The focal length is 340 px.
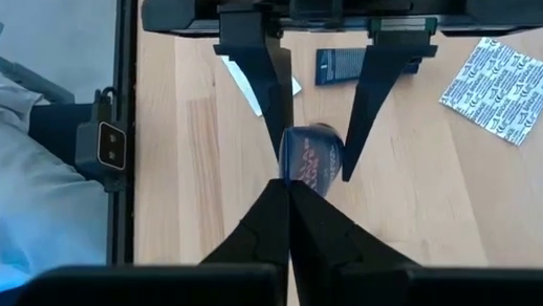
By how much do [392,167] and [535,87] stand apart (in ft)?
0.535

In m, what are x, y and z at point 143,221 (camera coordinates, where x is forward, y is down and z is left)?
(0.353, 0.072, 0.135)

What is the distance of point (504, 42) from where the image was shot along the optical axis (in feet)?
1.173

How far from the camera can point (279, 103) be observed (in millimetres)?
178

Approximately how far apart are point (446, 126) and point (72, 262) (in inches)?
19.09

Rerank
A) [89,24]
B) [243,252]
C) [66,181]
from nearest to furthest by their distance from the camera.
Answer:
1. [243,252]
2. [66,181]
3. [89,24]

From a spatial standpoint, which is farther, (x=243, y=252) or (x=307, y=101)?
(x=307, y=101)

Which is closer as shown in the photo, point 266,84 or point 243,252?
point 243,252

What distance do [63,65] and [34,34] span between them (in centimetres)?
24.9

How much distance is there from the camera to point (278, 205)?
0.085 metres

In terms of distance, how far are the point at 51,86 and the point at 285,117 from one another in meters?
0.863

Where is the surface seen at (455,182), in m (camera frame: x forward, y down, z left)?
(0.330, 0.028, -0.174)

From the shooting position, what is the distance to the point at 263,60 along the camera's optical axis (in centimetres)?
16.7

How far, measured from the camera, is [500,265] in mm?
309

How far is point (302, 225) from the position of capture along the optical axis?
0.082 metres

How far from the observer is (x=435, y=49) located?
0.146 metres

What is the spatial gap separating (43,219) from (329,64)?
403 mm

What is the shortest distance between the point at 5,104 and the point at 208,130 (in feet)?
2.026

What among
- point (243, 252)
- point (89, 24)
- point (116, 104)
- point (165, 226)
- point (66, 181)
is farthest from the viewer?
point (89, 24)

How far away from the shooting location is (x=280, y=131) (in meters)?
0.182

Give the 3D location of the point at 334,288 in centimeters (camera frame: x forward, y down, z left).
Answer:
(6.2, 2.4, -1.1)

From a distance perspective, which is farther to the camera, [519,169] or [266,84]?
[519,169]

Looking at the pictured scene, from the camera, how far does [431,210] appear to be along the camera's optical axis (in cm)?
32.6
